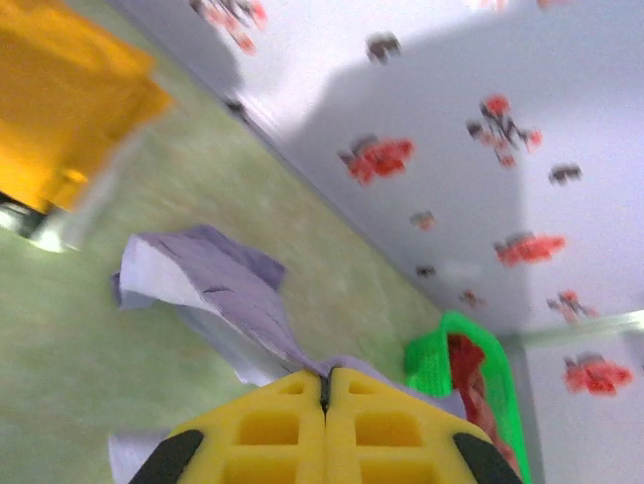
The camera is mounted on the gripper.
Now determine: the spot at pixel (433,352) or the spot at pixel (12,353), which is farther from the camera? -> the spot at pixel (433,352)
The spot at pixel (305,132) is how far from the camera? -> roughly 61.6 cm
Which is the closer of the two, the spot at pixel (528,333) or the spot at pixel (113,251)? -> the spot at pixel (113,251)
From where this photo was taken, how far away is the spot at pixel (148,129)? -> roughly 46.6 cm
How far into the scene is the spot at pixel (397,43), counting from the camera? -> roughly 49.3 cm
